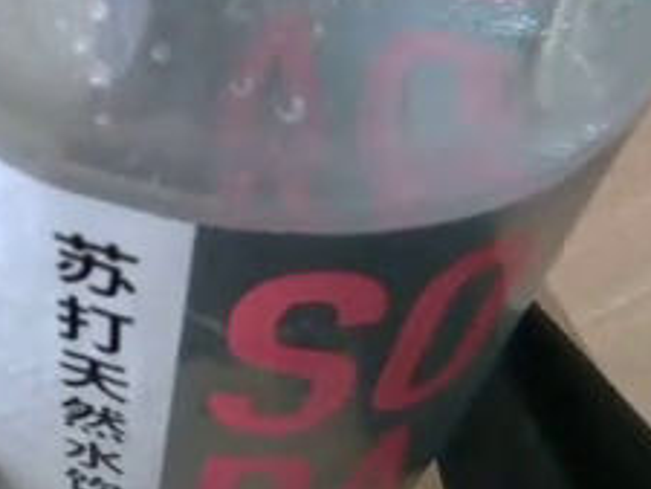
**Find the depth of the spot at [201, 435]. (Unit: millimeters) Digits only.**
73

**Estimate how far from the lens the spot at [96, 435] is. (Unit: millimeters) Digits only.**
74

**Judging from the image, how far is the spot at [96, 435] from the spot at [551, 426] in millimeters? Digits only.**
42

